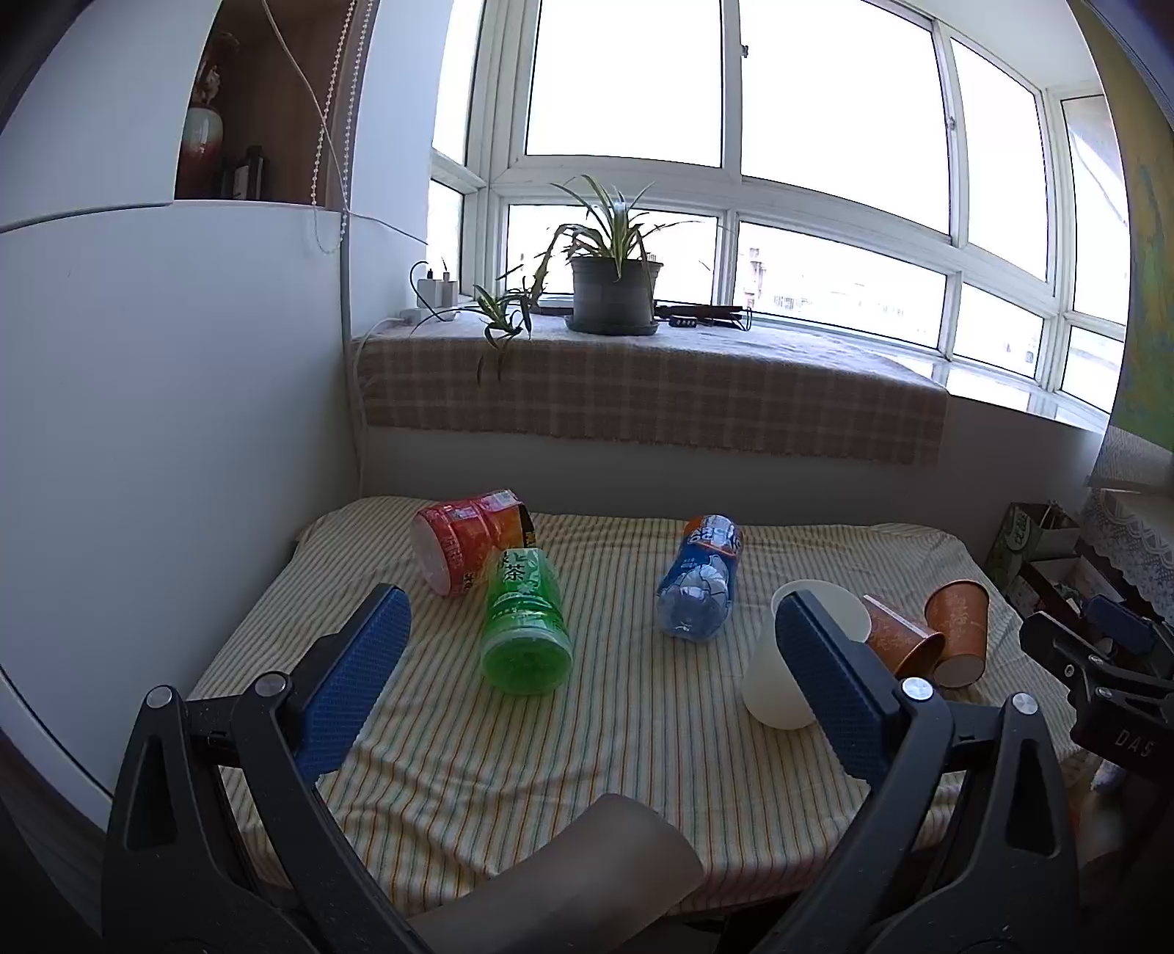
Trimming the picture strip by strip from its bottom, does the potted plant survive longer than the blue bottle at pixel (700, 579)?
yes

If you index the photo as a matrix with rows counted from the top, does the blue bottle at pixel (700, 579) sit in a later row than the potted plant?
yes

